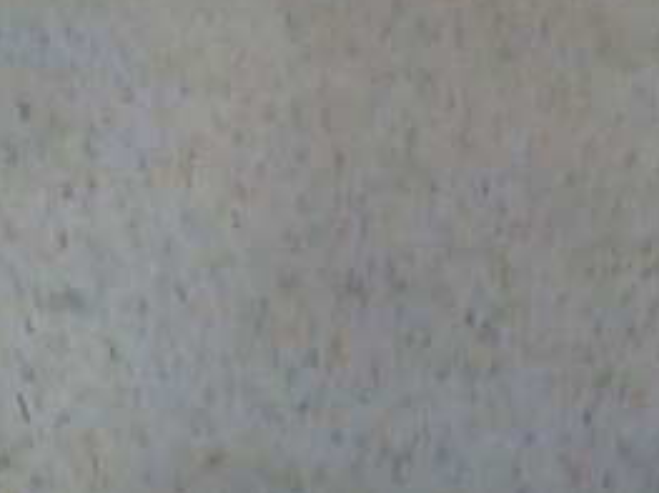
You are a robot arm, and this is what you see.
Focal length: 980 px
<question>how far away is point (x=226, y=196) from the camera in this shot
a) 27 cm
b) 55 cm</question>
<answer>a) 27 cm</answer>
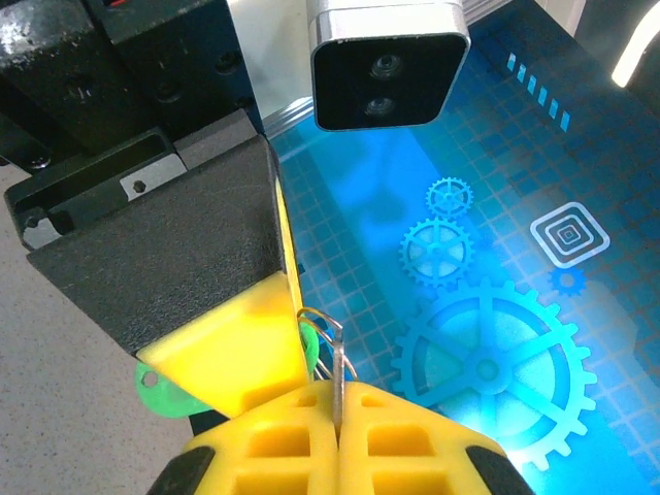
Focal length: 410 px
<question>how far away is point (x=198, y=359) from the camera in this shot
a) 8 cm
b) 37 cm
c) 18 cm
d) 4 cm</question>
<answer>a) 8 cm</answer>
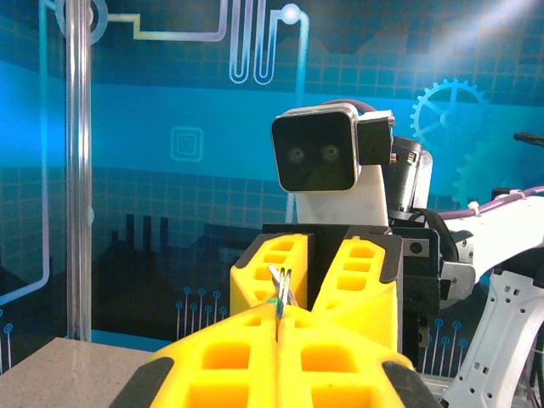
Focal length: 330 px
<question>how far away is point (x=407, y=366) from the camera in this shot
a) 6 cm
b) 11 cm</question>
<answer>a) 6 cm</answer>
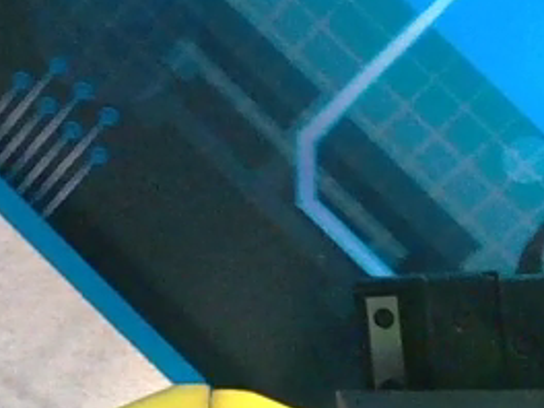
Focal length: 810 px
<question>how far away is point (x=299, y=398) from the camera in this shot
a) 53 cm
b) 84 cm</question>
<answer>b) 84 cm</answer>
